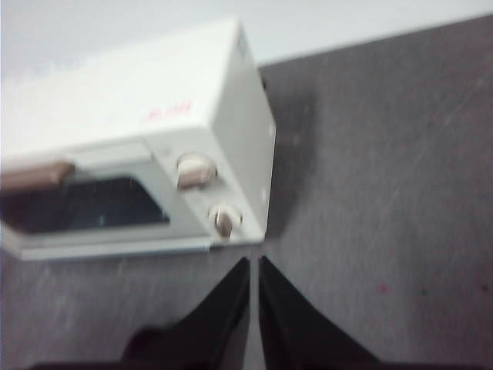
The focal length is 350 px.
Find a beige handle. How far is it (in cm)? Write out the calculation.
Position in the image: (48, 176)
Edge pixels: (34, 167), (39, 189)
Size in pixels = √((39 - 34)² + (189 - 167)²) = 23 px
Actual size ≈ 2.1 cm
Depth = focal length · actual size / size in pixels = 350 · 2.1 / 23 = 32.0 cm
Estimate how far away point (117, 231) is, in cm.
42.7
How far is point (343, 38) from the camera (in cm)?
70.0
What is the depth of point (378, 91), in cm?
56.6
